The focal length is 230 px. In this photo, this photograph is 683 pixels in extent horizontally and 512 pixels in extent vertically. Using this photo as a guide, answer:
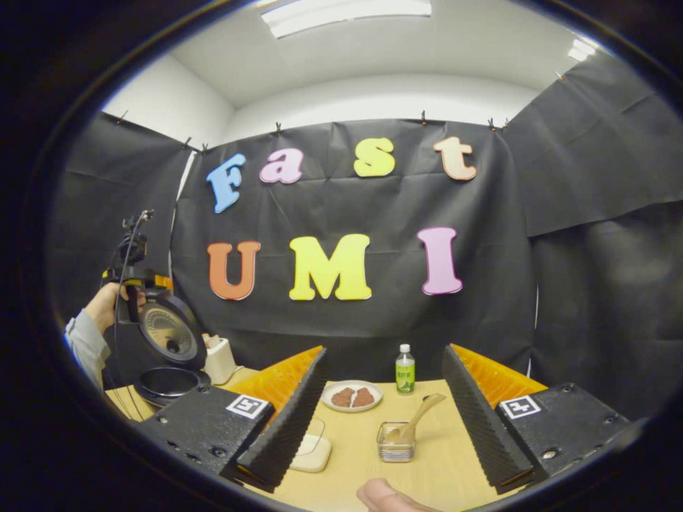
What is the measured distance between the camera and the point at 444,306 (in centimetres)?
80.5

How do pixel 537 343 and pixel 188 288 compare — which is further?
pixel 188 288

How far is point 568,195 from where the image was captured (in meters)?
0.471

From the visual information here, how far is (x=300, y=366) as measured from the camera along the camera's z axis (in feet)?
0.395

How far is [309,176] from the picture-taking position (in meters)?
0.989

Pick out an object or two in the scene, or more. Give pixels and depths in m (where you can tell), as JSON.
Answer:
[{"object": "rice cooker", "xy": [167, 380]}, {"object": "pale flat dish", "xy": [313, 449]}, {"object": "table", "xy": [442, 468]}, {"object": "green bottle", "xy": [404, 370], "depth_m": 0.586}, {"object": "grey sleeve", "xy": [87, 345]}, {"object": "white holder", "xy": [217, 356], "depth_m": 0.646}]

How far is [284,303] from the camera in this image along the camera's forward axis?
0.929 metres

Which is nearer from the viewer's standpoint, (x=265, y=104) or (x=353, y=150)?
(x=353, y=150)

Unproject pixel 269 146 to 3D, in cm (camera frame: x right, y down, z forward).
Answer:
(-41.4, -65.8, 104.3)

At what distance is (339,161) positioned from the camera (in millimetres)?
971

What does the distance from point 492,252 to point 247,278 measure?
3.488 feet

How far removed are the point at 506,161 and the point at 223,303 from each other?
155.0cm

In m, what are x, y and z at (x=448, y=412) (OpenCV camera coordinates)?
(0.268, 0.494, 0.431)

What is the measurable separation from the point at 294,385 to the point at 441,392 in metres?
0.707

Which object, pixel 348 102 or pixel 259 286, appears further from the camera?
pixel 348 102

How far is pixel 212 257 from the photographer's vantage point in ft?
3.238

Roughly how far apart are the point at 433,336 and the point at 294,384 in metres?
0.851

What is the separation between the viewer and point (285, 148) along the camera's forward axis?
1.028 m
